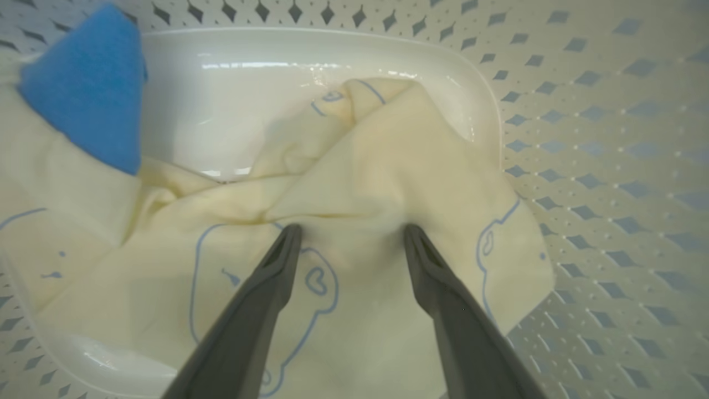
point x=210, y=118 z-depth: 13.7 centimeters
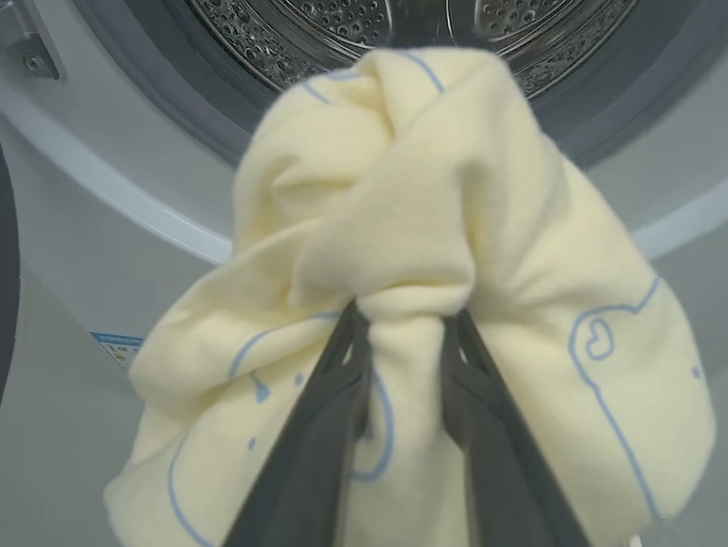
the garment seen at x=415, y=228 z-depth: 8.2 centimeters
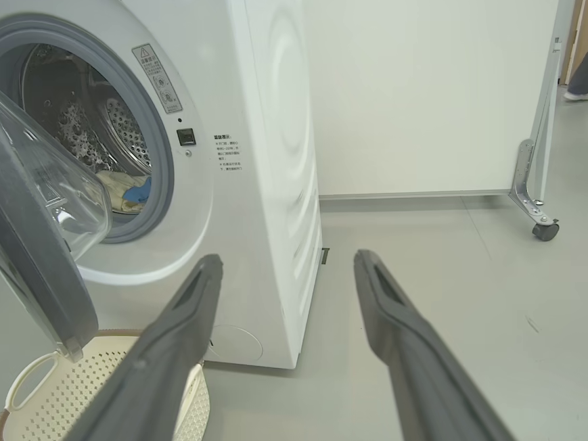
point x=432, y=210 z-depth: 109.6 centimeters
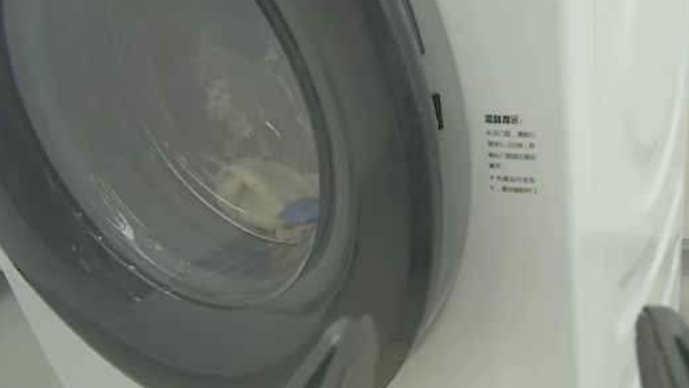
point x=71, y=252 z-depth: 61.5 centimeters
